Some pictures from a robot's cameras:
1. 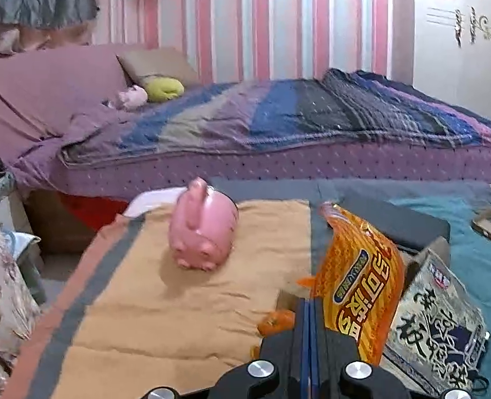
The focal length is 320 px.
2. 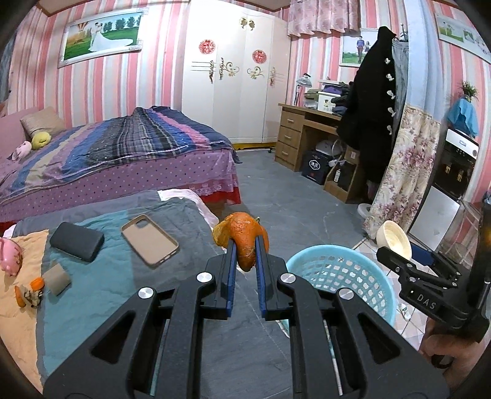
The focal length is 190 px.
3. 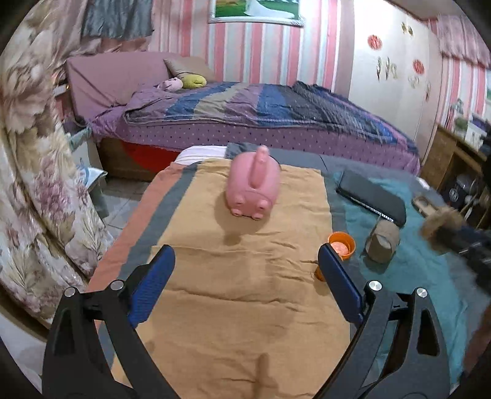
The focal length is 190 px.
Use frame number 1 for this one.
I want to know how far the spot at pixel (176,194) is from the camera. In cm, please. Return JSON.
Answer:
{"estimate_cm": 51.3}
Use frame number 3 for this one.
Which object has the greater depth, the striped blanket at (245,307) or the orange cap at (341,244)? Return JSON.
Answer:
{"estimate": "orange cap"}
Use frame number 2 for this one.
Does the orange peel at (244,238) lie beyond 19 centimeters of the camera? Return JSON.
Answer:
{"estimate": false}
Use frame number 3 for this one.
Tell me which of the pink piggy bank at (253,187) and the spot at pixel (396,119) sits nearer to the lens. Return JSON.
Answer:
{"estimate": "pink piggy bank at (253,187)"}
